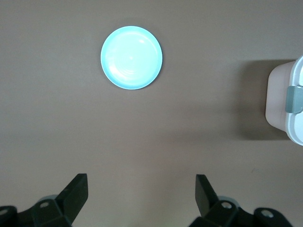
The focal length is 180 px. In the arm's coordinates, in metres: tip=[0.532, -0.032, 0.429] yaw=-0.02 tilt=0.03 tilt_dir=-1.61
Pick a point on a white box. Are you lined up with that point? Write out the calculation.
White box: pixel (289, 101)
Spot straight below the gripper: (150, 118)
Offset right in the picture ~ 0.338 m
Offset up in the picture ~ 0.054 m
Picture right, in the arm's axes = (cos(yaw), sin(yaw)) = (cos(-0.02), sin(-0.02)) = (1.000, -0.020)
Picture up, in the arm's axes = (-sin(yaw), cos(yaw)) = (0.020, 1.000)
Move = offset right * picture right + offset up * picture up = 0.338 * (1.000, -0.020) + 0.054 * (0.020, 1.000) = (0.339, 0.047) m
Goal = tip + move = (0.532, -0.032) + (0.339, 0.047) = (0.871, 0.015) m
Length of the move = sqrt(0.339**2 + 0.047**2) = 0.342 m
Lined up (within 0.02 m)? 0.342 >= 0.02, so no
